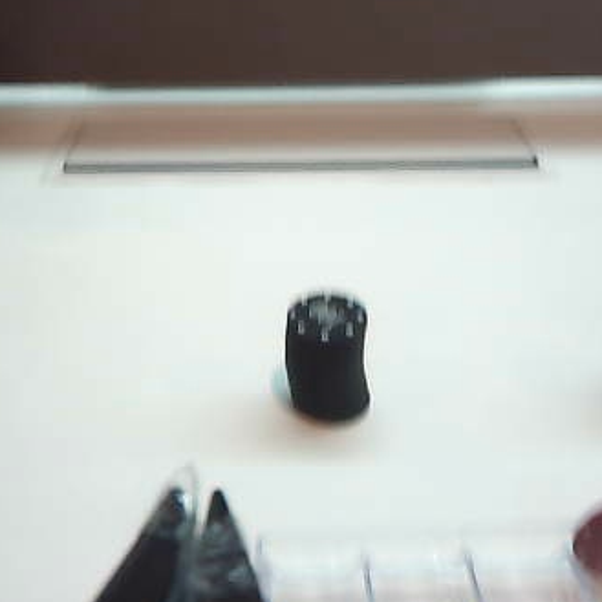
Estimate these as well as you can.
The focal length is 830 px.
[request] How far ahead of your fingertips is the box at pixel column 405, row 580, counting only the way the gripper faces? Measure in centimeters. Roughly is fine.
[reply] 15 centimeters
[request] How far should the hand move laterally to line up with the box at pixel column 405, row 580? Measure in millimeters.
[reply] 59 millimeters to the right
